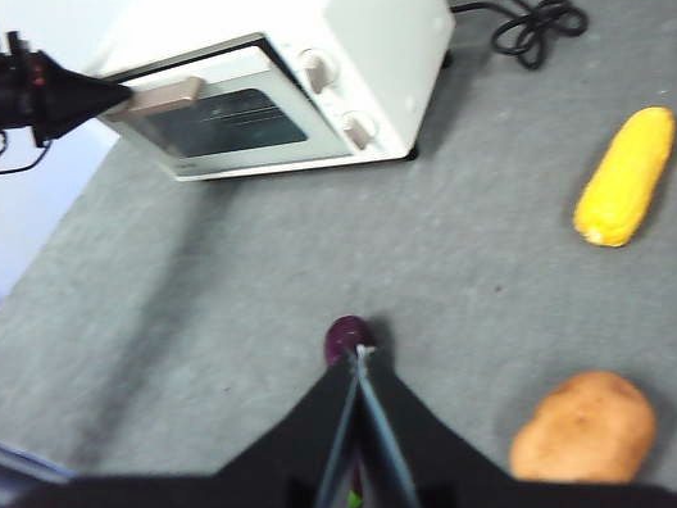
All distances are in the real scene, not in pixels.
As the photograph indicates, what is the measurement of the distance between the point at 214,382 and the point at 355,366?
1.601ft

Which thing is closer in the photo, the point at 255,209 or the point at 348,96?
the point at 348,96

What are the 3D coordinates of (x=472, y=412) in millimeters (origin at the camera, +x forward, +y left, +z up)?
(424, -99, -117)

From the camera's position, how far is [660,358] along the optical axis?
1.237 feet

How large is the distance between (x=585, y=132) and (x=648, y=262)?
0.149m

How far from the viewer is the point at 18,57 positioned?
0.503 meters

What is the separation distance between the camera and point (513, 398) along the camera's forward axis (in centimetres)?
41.4

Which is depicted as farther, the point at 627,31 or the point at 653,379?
the point at 627,31

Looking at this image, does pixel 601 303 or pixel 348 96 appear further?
pixel 348 96

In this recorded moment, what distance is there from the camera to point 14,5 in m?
1.070

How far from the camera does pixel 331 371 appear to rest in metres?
0.114

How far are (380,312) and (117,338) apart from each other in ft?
1.175

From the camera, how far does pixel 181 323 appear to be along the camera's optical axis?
66.0 cm

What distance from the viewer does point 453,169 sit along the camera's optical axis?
572mm

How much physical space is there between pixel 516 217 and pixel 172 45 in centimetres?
35.7

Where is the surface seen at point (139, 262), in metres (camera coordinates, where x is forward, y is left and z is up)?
(0.780, 0.263, -0.011)

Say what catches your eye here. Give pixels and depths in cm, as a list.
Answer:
- handle (163, 95): 56.6 cm

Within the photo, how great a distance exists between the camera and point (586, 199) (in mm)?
428
